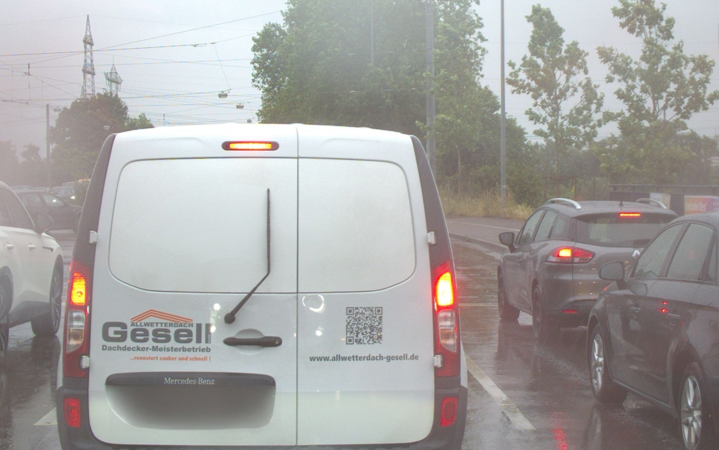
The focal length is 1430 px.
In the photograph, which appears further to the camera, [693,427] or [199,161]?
[693,427]

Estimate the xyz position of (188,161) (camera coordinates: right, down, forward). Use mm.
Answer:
(-697, -257, 5825)

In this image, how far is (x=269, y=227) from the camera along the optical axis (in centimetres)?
579

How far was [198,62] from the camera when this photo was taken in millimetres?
5745

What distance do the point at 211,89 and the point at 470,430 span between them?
1732mm

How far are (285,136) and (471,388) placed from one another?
128 cm

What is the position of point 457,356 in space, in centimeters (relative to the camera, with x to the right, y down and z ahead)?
(40, 53, 583)

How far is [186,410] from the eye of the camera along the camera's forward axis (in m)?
5.73

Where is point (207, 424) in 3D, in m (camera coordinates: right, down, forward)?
(-0.60, 0.79, 5.67)

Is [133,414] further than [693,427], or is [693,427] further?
[693,427]

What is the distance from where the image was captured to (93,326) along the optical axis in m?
5.79

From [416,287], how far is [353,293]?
10.2 inches

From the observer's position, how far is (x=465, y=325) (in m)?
5.93

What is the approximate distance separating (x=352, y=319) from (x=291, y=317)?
0.81 ft

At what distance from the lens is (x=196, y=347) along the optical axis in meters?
5.74

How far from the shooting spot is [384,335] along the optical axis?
5.80 metres

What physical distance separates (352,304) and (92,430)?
1.17 metres

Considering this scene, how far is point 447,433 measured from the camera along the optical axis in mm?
5688

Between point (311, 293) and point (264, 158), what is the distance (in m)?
0.92

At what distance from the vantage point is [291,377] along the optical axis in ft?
18.9

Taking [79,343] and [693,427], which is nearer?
[79,343]
